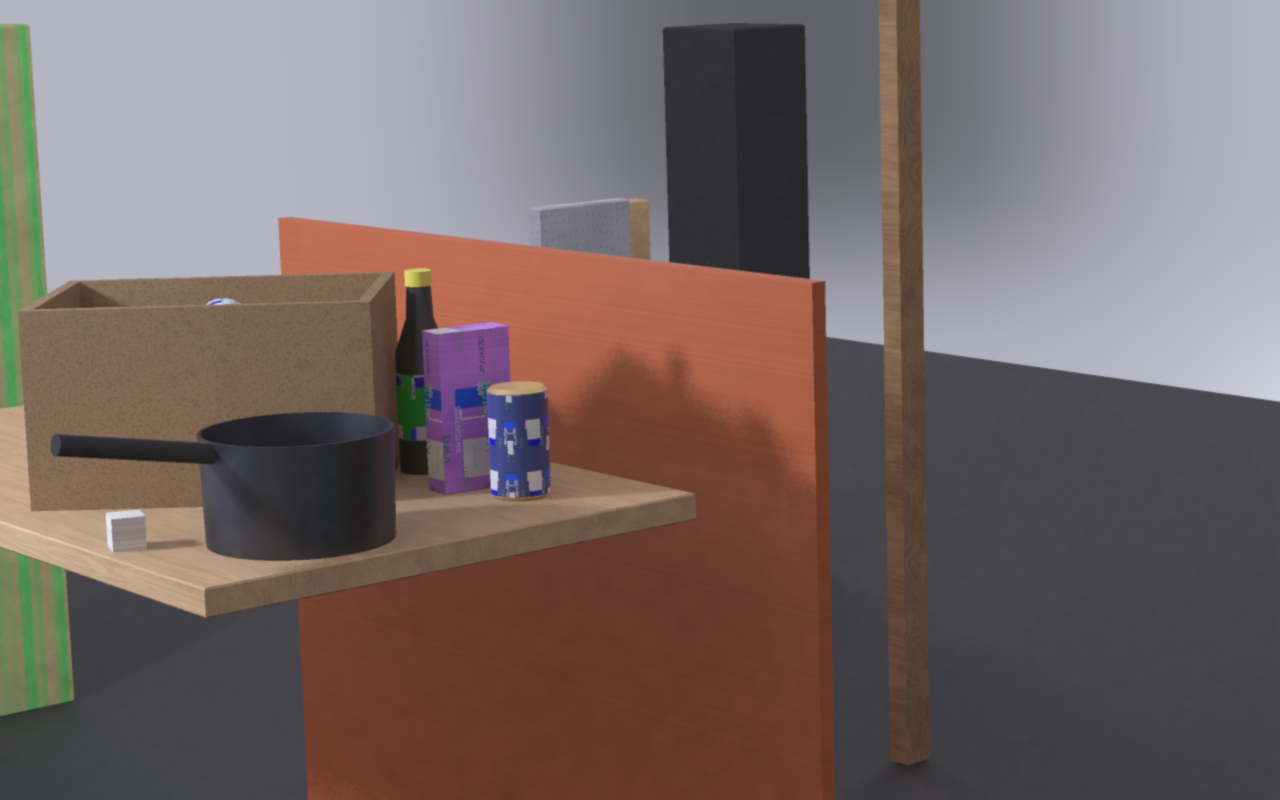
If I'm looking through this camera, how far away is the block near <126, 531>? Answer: About 284 cm
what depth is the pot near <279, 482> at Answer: About 277 cm
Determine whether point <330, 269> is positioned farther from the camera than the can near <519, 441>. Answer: Yes
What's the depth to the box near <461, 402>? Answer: About 307 cm
